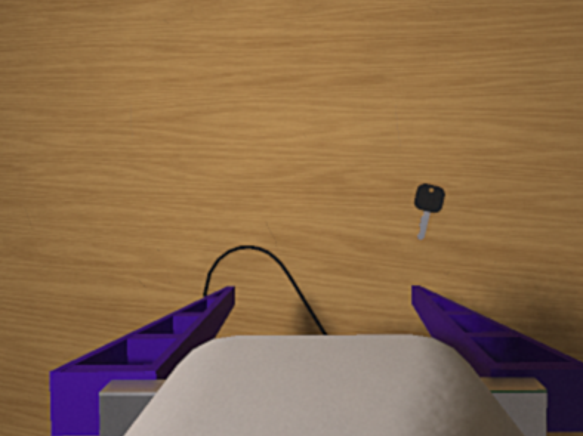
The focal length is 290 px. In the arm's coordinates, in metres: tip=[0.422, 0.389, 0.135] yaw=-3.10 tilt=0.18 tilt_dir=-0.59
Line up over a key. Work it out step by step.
Key: pixel (428, 203)
Where the gripper would land: (340, 258)
Error right in the picture ≈ 0.081 m
Error up in the picture ≈ 0.053 m
Picture right, in the arm's axes = (cos(yaw), sin(yaw)) = (cos(-3.10), sin(-3.10)) = (-0.999, -0.042)
Picture up, in the arm's axes = (-sin(yaw), cos(yaw)) = (0.042, -0.999)
Move = error right × picture right + error up × picture up = 0.081 × (-0.999, -0.042) + 0.053 × (0.042, -0.999) = (-0.079, -0.056) m
Target = tip + move = (0.422, 0.389) + (-0.079, -0.056) = (0.343, 0.333) m
Distance to move = √((-0.079)² + (-0.056)²) = 0.097 m
Lined up already (within 0.02 m)? 0.097 ≥ 0.02, so no
